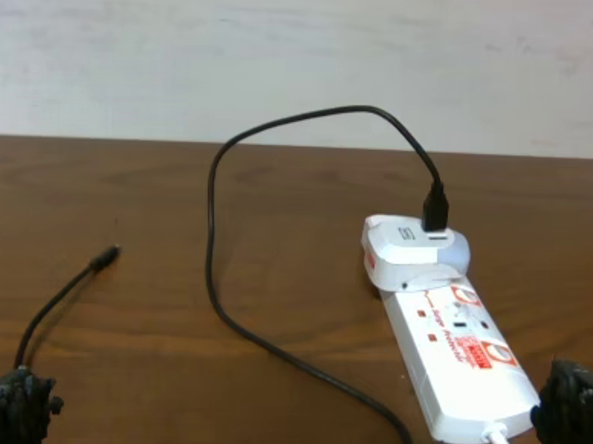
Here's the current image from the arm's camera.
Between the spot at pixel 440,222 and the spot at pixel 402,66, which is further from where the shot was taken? The spot at pixel 402,66 sits farther back.
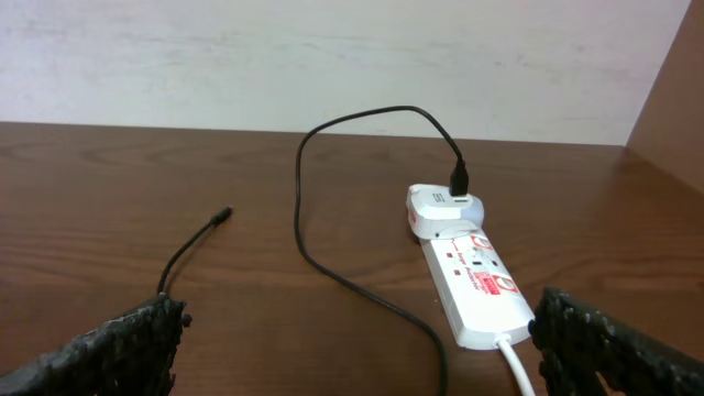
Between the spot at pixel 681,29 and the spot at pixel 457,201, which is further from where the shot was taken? The spot at pixel 681,29 sits farther back.
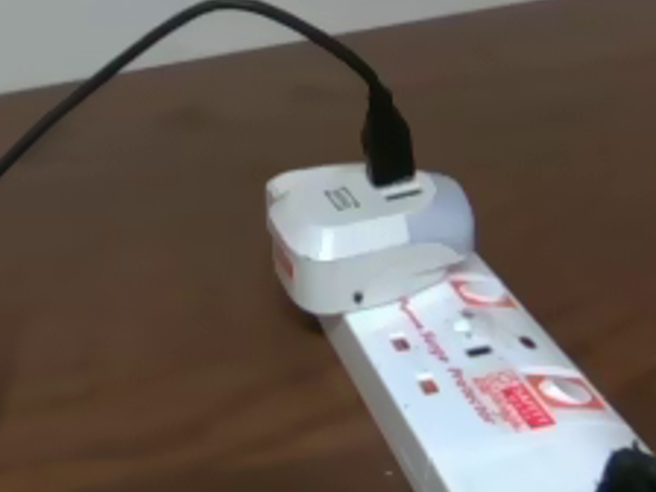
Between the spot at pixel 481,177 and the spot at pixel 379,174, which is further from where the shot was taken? The spot at pixel 481,177 sits farther back.
